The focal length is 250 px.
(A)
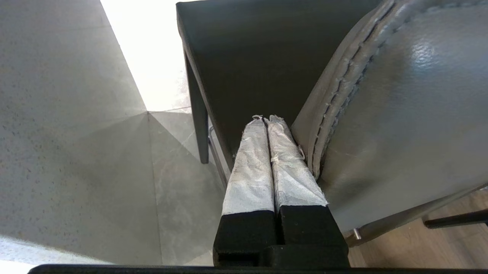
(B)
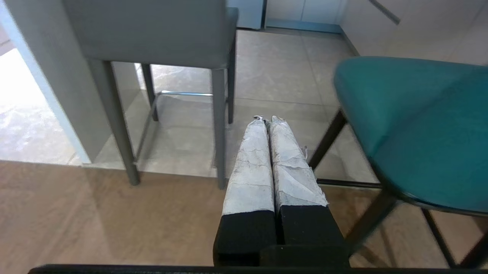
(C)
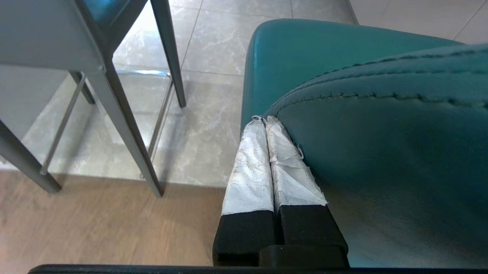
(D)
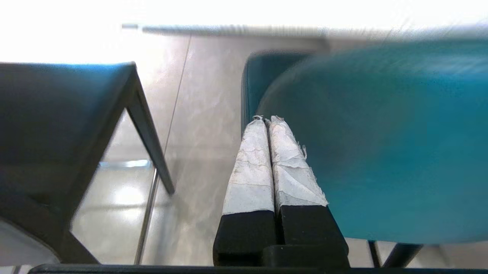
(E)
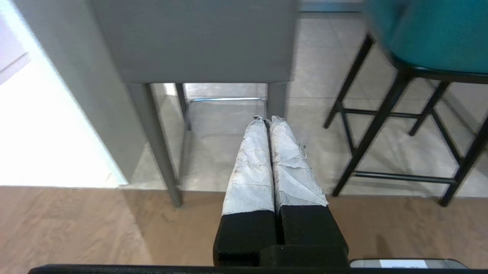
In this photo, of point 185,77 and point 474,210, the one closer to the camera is point 185,77.
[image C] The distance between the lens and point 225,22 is 153.2 centimeters.
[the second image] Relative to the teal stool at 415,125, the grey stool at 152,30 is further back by 27.1 centimeters.
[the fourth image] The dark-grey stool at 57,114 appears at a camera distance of 43.1 centimeters.
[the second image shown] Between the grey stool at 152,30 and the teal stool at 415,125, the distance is 58.2 centimeters.
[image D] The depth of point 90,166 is 38.8 centimeters.
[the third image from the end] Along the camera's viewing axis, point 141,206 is 84.6 centimeters out.
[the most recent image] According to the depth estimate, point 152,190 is 98.1 centimeters from the camera.
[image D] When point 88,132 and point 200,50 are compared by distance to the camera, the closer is point 88,132.
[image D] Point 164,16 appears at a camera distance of 178.3 centimeters.
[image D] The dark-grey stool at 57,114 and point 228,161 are 74.5 centimeters apart.
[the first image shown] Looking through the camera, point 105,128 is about 57.7 centimeters away.
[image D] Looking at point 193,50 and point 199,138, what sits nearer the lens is point 199,138.
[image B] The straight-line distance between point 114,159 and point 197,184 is 39.9 centimeters.
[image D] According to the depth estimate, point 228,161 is 111.6 centimeters from the camera.
